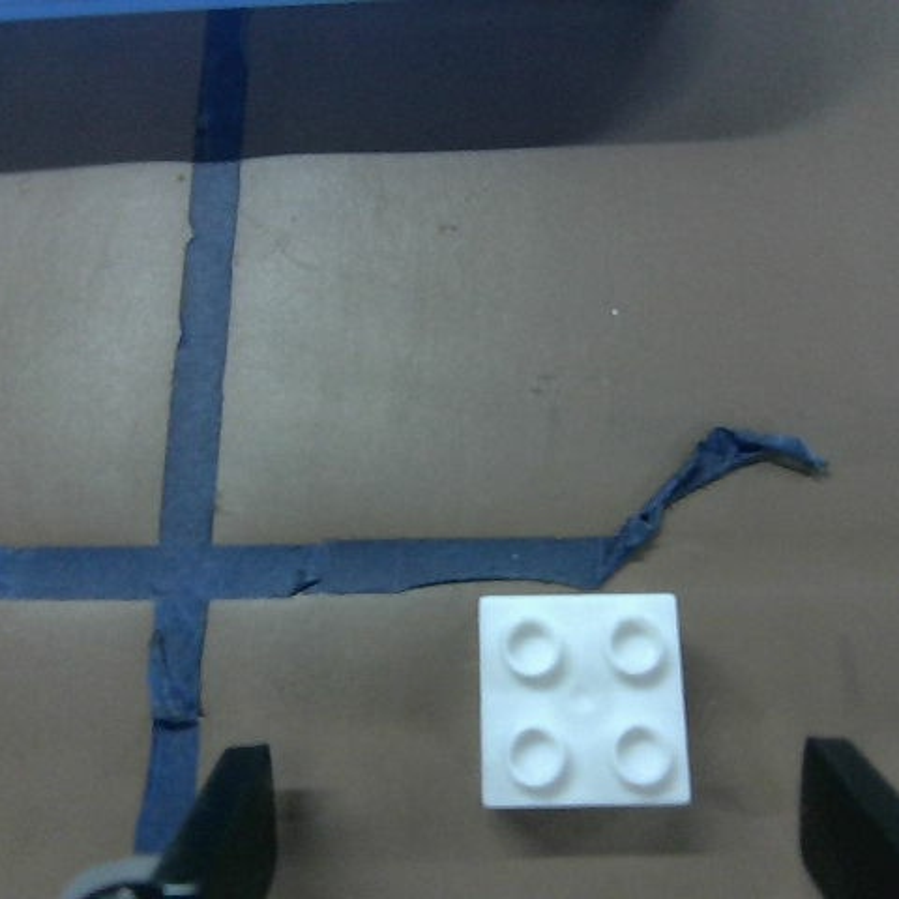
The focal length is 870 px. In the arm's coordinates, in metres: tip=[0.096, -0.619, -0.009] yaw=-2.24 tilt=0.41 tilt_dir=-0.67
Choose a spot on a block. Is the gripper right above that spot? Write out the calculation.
Block: at (583, 692)
Where the gripper would land: (534, 768)
Gap right in the picture ≈ 0.006 m
Gap up in the picture ≈ 0.012 m
Picture right, in the arm's axes = (cos(yaw), sin(yaw)) = (cos(-2.24), sin(-2.24)) = (-0.620, -0.784)
Picture up, in the arm's axes = (-sin(yaw), cos(yaw)) = (0.784, -0.620)
Move = gap right × picture right + gap up × picture up = 0.006 × (-0.620, -0.784) + 0.012 × (0.784, -0.620) = (0.006, -0.012) m
Target = tip + move = (0.096, -0.619) + (0.006, -0.012) = (0.102, -0.631) m
Length of the move = √(0.006² + (-0.012)²) = 0.013 m
Lined up (within 0.02 m)? 0.013 < 0.02, so yes
